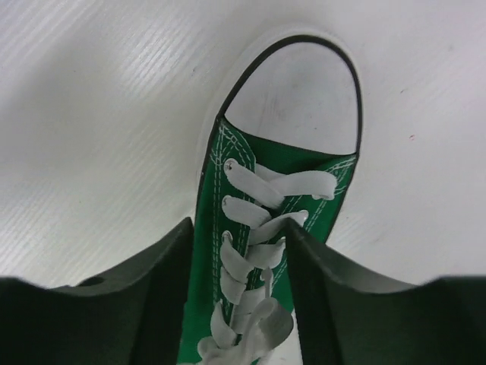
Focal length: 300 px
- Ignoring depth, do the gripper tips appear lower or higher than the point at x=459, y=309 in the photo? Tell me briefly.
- The gripper tips are higher in the photo.
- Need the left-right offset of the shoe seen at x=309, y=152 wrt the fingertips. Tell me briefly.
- From here, 3.6 cm to the right.
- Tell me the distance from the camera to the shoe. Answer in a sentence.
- It's roughly 14.8 cm from the lens.
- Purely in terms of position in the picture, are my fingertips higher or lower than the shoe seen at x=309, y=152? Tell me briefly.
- The fingertips are lower in the picture.
